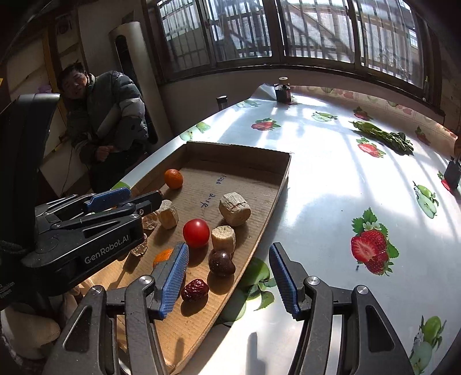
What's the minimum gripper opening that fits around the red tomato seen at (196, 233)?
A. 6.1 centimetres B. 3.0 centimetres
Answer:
B.
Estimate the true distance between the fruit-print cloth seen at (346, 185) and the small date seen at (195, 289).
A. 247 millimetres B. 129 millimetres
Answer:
A.
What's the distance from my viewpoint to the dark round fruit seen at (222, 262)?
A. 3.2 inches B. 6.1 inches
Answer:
B.
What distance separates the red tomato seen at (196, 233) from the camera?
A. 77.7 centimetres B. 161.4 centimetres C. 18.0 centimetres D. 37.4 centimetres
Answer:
C.
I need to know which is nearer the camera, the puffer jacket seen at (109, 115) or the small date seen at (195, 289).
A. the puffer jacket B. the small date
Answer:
B.
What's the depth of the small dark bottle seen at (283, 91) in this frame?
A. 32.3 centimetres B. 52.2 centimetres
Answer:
B.
